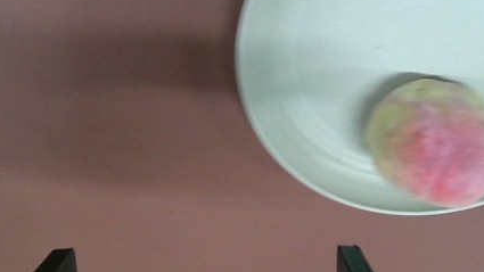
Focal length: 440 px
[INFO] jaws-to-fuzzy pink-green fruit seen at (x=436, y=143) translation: 12.0 cm to the right, 2.4 cm up, 7.5 cm forward
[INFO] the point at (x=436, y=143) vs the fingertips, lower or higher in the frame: higher
